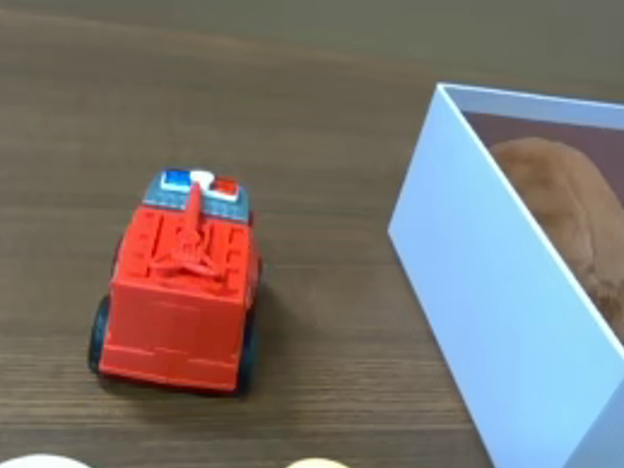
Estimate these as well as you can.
Q1. From the camera's angle, does the red toy truck head right if it's pushed away from the brown plush?
A1. No

Q2. What sign is the red toy truck's horizontal offset from centre if leftward counts as positive, positive or negative?
A2. Positive

Q3. Would the brown plush mostly fit inside a crop of the image's right half?
A3. Yes

Q4. Which has less clearance from the photo's top edge, the red toy truck or the brown plush?
A4. The brown plush

